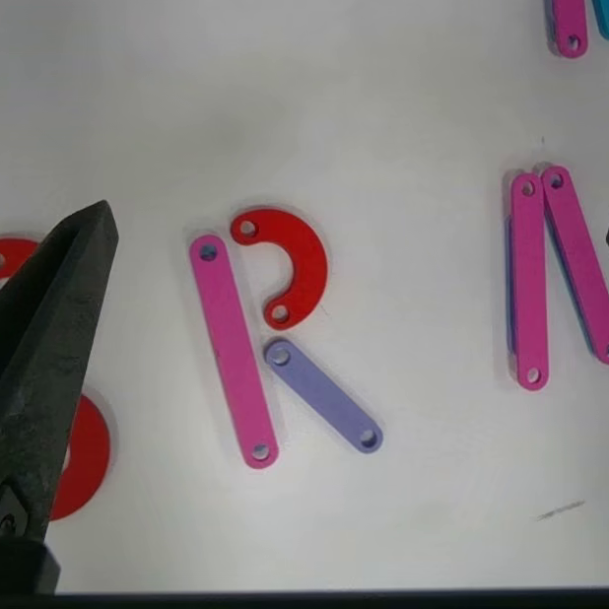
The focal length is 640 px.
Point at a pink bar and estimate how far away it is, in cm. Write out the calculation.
Location: (208, 252)
Edge pixels: (203, 235), (263, 467)
Apparent span = √((263 − 203)² + (467 − 235)²) = 240 px
Real span ≈ 13.2 cm
Depth = focal length × real span ÷ apparent span = 640 × 13.2 ÷ 240 = 35.2 cm
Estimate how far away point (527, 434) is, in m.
0.395
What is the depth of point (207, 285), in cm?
34.0
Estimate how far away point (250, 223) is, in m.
0.355
